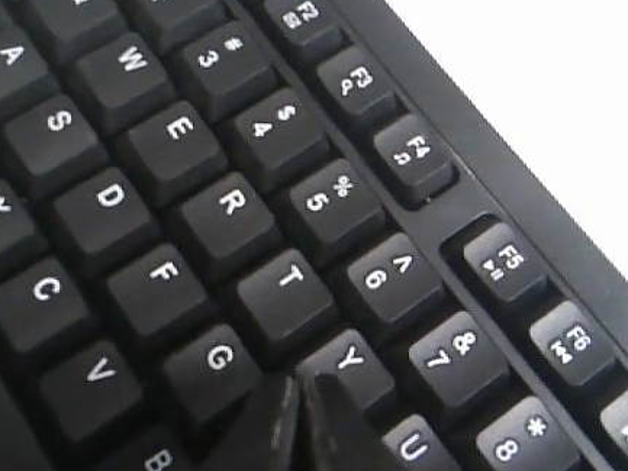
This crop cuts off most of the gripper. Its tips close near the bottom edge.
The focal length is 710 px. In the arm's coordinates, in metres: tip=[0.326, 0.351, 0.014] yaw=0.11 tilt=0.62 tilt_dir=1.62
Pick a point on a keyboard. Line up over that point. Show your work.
Keyboard: pixel (141, 178)
Spot straight below the gripper: (297, 466)
Offset right in the image ≈ -0.031 m
Offset up in the image ≈ 0.055 m
Image right, in the arm's axes = (cos(yaw), sin(yaw)) = (cos(0.11), sin(0.11)) = (0.994, 0.110)
Image up, in the arm's axes = (-sin(yaw), cos(yaw)) = (-0.110, 0.994)
Move = offset right × image right + offset up × image up = -0.031 × (0.994, 0.110) + 0.055 × (-0.110, 0.994) = (-0.037, 0.051) m
Goal = tip + move = (0.326, 0.351) + (-0.037, 0.051) = (0.289, 0.402) m
Distance to move = √((-0.037)² + 0.051²) = 0.063 m
Lined up already (within 0.02 m)? 0.063 ≥ 0.02, so no
